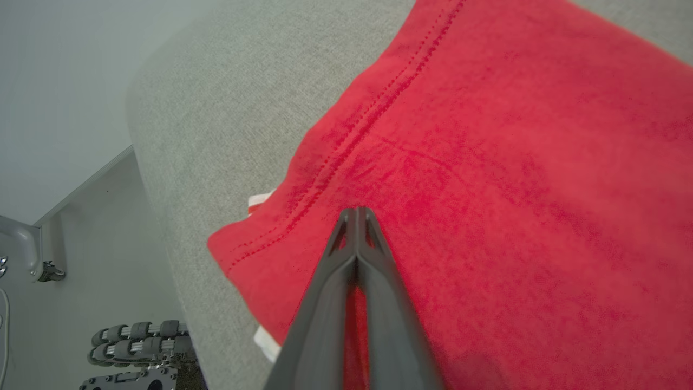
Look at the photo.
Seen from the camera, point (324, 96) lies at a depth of 17.1 cm.
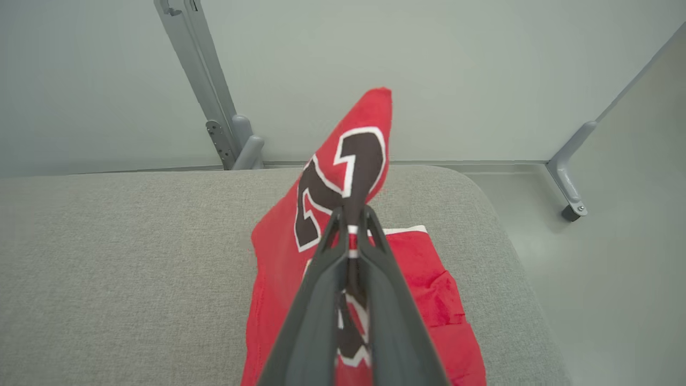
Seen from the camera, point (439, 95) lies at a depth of 64.9 cm.
